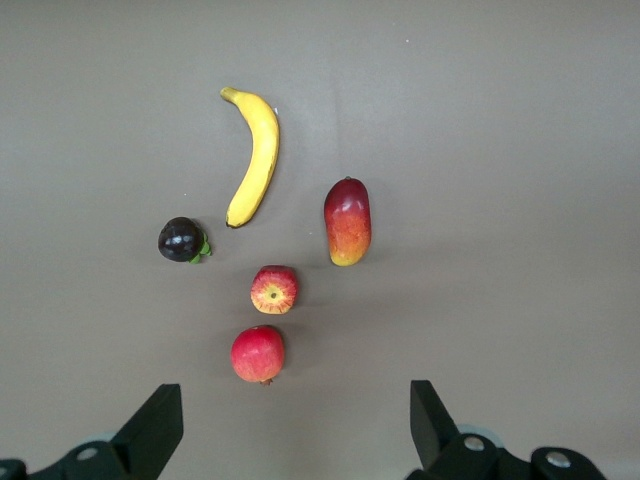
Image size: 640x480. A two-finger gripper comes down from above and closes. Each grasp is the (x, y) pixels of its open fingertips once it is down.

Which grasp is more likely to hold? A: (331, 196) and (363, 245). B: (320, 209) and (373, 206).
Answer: B

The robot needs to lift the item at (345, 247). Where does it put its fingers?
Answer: [[318, 225], [377, 217]]

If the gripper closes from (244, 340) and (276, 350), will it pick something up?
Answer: No

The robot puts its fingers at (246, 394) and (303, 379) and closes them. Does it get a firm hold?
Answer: No

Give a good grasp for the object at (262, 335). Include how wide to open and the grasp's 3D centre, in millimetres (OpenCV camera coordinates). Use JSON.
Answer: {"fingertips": [[229, 342], [287, 362]], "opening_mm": 90, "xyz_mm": [-94, 157, 564]}

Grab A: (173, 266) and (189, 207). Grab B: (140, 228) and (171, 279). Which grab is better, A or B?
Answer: A

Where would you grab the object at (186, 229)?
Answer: [[169, 213], [198, 265]]

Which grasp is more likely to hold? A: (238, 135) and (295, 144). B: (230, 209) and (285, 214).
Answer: A

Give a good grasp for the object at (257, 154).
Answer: [[245, 158], [286, 156]]

